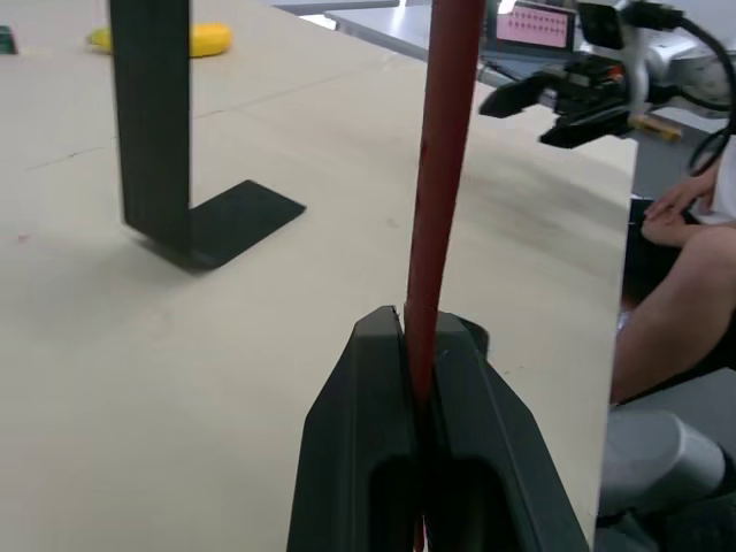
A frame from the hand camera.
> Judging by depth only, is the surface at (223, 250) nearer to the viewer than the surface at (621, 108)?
Yes.
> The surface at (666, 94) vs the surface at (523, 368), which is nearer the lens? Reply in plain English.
The surface at (523, 368) is the nearer one.
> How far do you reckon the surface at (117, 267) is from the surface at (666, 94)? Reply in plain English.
Best guess: 497 millimetres.
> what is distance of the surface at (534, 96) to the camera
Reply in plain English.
Around 434 millimetres.
